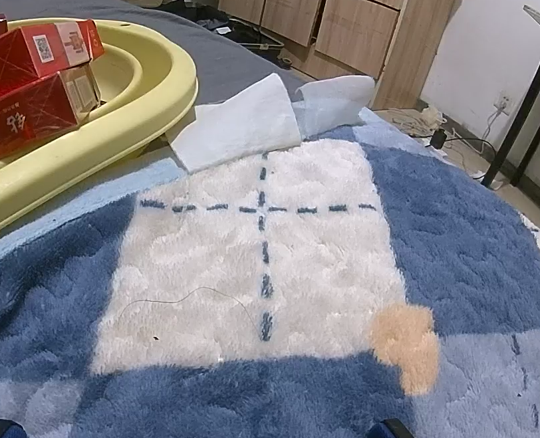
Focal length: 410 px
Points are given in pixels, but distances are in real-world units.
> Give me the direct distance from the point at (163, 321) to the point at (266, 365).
1.3 inches
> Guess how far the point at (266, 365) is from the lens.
4.5 inches
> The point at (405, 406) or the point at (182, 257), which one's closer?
the point at (405, 406)
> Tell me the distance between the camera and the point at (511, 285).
6.3 inches
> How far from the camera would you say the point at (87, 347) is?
4.2 inches
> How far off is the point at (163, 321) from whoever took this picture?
4.7 inches
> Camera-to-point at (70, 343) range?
4.2 inches
